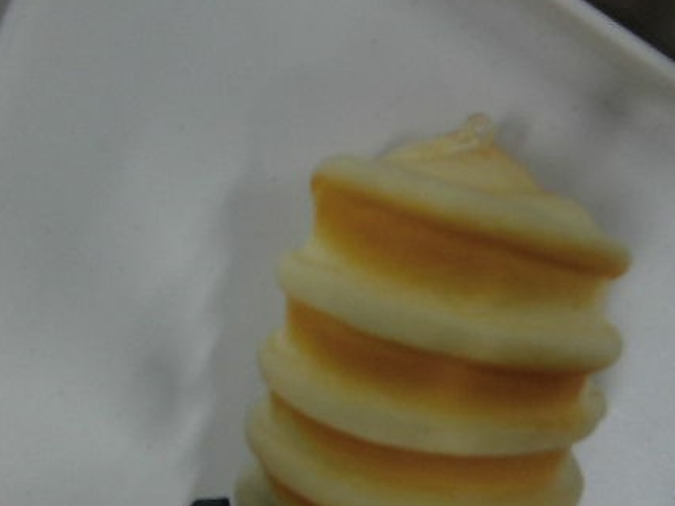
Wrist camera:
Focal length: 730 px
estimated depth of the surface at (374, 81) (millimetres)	145
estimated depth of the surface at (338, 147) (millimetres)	149
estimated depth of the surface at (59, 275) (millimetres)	162
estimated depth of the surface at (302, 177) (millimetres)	151
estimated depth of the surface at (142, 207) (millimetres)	156
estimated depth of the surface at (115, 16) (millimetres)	145
